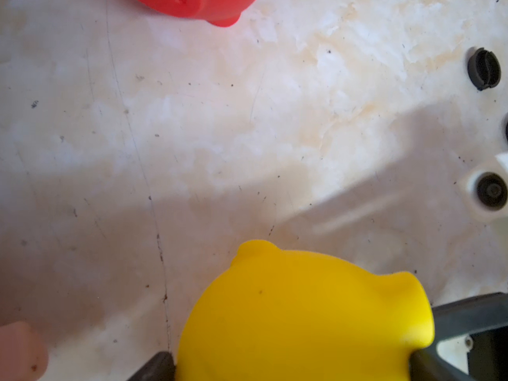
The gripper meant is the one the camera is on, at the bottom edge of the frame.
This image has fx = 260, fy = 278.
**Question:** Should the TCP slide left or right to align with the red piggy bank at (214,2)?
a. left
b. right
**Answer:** a.

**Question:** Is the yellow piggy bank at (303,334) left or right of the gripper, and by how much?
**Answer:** 4 mm right.

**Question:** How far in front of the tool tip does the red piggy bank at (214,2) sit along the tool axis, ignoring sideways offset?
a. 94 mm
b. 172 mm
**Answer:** a.

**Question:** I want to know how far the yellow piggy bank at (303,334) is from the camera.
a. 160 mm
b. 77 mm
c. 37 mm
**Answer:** b.

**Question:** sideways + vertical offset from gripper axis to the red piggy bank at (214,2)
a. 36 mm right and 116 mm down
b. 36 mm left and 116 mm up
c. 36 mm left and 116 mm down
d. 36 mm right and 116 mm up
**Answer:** b.

